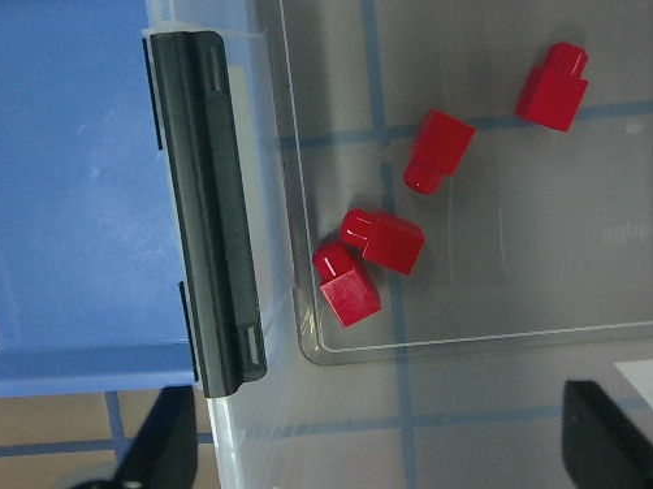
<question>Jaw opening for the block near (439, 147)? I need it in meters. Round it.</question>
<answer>I'd put it at 0.03 meters.</answer>
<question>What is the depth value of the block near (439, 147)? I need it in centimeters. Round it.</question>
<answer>Somewhere near 41 centimeters.</answer>
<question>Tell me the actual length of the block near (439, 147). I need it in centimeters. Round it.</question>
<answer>I make the block near (439, 147) about 6 centimeters.</answer>
